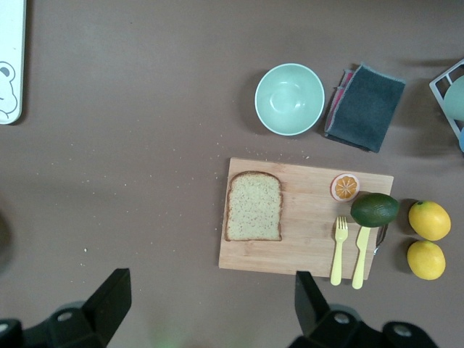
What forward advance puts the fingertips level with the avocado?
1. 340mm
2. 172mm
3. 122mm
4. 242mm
1. 340mm
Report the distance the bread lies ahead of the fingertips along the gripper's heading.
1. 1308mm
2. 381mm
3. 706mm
2. 381mm
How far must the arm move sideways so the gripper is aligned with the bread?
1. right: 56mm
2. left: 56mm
1. right: 56mm
